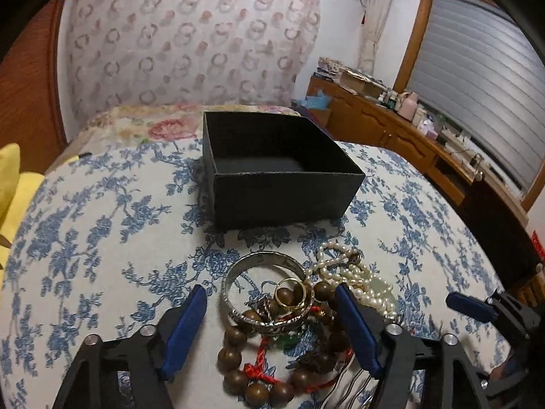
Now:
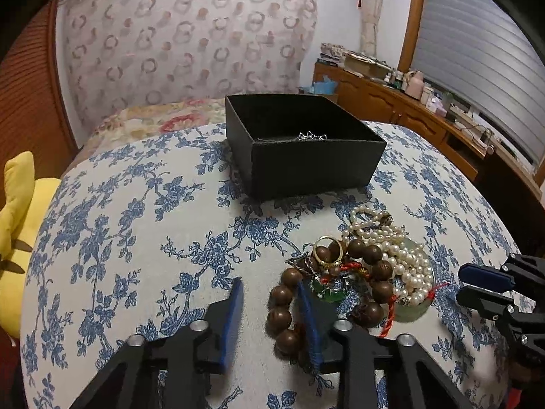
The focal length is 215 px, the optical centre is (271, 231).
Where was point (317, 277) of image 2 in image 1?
[274, 320]
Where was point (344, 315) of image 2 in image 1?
[295, 358]
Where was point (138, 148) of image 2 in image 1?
[115, 159]
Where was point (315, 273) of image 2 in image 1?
[271, 317]
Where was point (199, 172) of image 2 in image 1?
[168, 193]
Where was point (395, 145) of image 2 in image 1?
[378, 171]
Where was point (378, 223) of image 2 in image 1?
[346, 260]
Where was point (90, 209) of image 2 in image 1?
[63, 220]
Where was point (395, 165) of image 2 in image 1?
[375, 194]
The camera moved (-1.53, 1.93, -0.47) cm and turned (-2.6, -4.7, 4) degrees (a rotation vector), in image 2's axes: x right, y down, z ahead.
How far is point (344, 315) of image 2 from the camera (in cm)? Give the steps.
Match in image 1: (295, 358)
Lens distortion: too large to triangulate
Depth ~ 12.4 cm
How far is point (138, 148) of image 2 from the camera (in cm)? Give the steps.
Match in image 1: (115, 159)
Lens distortion: too large to triangulate
Depth ~ 22.8 cm
